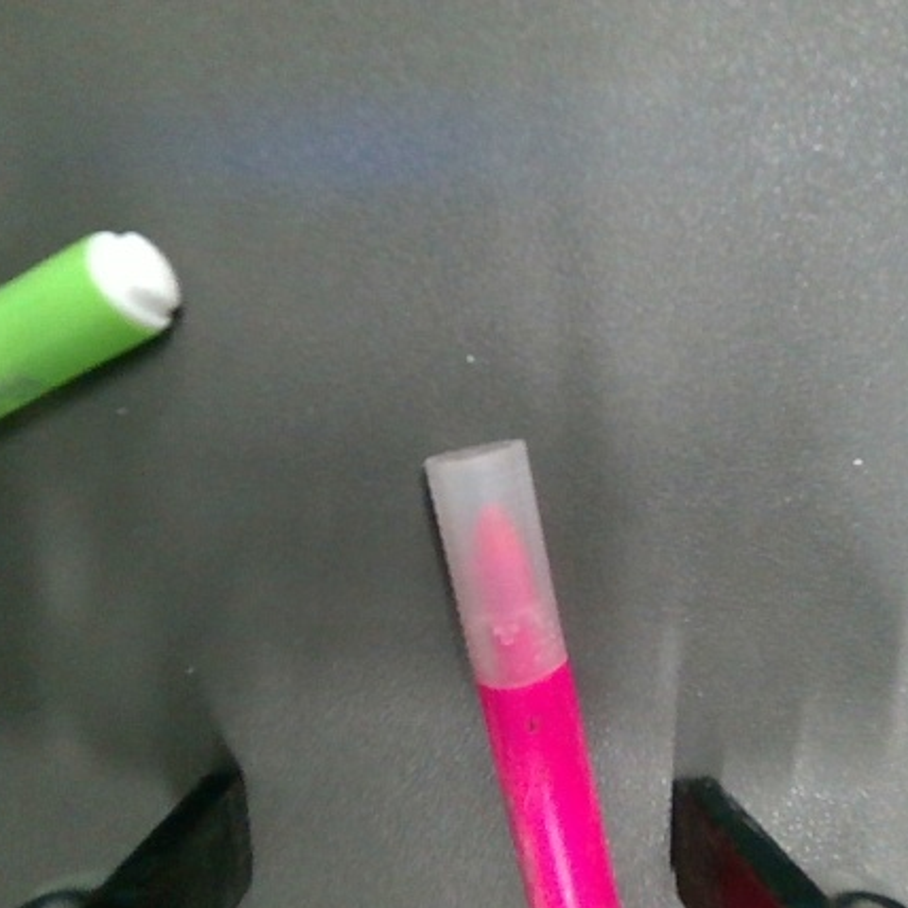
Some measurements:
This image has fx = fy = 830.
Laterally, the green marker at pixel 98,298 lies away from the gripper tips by 5 centimeters left.
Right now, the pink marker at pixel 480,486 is 8 centimeters from the gripper tips.
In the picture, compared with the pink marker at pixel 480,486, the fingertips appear lower.
